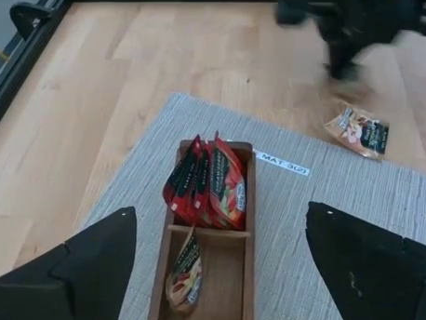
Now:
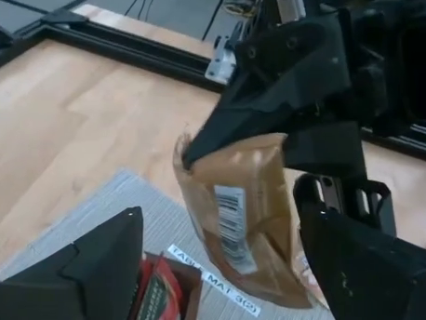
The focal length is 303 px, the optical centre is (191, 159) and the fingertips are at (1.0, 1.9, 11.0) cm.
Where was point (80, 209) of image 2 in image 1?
[150, 131]
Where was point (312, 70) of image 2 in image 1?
out of view
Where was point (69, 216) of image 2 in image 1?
[143, 138]
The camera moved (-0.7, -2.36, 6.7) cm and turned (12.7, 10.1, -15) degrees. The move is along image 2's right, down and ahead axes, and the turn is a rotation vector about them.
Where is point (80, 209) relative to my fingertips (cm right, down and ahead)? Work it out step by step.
In image 1: (150, 131)
Lens distortion: small
Corrected for the turn = (150, 131) rotated by (-12.7, -10.1, 15) degrees = (94, 181)
Disparity in y = 181 − 209 = -28 px
Pixels from centre = 181 − 159 = 22 px
Depth = (focal length × move down − pixels from centre × move ahead) ÷ disparity = (303 × (-2.36) − 22 × 6.7) ÷ (-28) = (-715.08 − 147.4) ÷ (-28) = -862.48 ÷ (-28) = 30.8 cm
Right of the camera = (x − centre x) × depth ÷ focal length = (80 − 191) × 30.8 ÷ 303 = -11.3 cm
Down from the camera = (y − centre y) × depth ÷ focal length = (209 − 159) × 30.8 ÷ 303 = 5.1 cm
From the fingertips = (right, down, depth) − fingertips = (-11.3, 5.1, 30.8) − (1.0, 1.9, 11.0) = (-12.3, 3.2, 19.8) cm
Is that point where the fingertips would close? no
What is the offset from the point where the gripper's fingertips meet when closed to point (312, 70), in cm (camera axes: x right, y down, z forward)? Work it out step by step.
In image 1: out of view, so can't triangulate
Depth ≈ 12.3 cm
Right of the camera = (x − centre x) × depth ÷ focal length = (312 − 191) × 12.3 ÷ 303 = 4.9 cm
Down from the camera = (y − centre y) × depth ÷ focal length = (70 − 159) × 12.3 ÷ 303 = -3.6 cm
From the fingertips = (right, down, depth) − fingertips = (4.9, -3.6, 12.3) − (1.0, 1.9, 11.0) = (3.9, -5.5, 1.3) cm
Is that point where the fingertips would close? no
